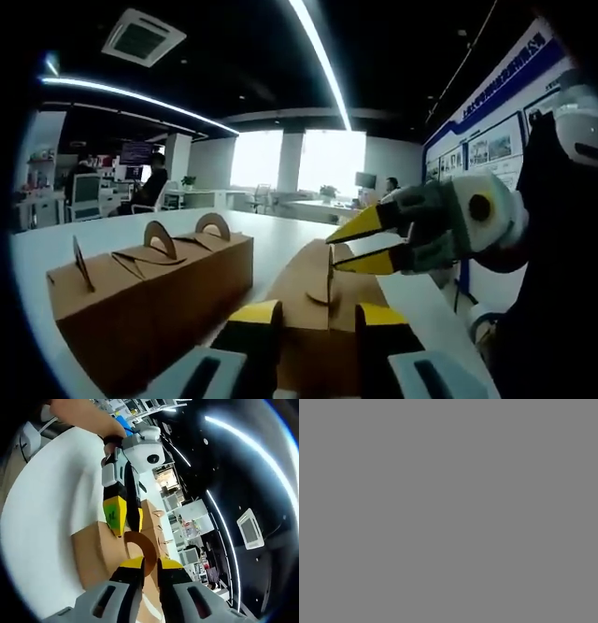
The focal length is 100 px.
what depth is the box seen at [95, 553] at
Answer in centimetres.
9.2 cm
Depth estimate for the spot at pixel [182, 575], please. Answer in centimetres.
6.5 cm
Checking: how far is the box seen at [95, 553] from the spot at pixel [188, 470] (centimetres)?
534.6 cm
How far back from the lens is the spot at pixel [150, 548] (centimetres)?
12.5 cm
